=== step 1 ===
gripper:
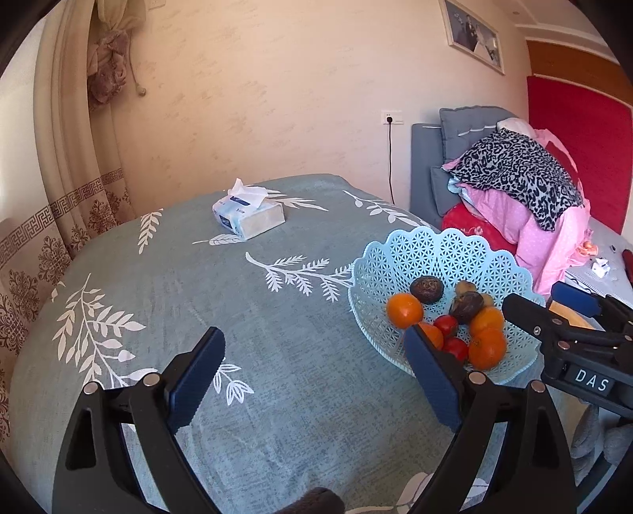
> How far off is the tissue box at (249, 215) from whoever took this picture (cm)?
about 40.0 cm
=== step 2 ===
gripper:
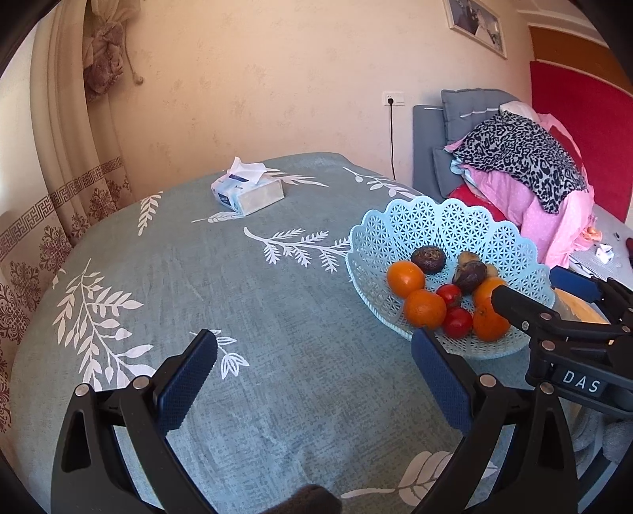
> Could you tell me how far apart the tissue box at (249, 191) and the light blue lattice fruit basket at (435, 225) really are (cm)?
about 29.5 cm
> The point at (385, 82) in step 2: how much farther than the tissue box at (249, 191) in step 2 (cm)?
about 73.3 cm
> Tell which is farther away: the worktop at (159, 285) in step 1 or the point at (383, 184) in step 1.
the point at (383, 184) in step 1
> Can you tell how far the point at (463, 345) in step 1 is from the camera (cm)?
about 18.2 cm
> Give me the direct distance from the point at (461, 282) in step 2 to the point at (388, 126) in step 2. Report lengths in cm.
about 142.6 cm
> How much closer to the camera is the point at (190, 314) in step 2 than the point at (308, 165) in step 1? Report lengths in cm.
99.5 cm
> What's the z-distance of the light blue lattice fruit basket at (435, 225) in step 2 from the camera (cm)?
about 27.6 cm
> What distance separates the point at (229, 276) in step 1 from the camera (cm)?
about 33.3 cm
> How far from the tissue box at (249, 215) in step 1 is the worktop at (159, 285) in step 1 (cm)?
about 19.1 cm
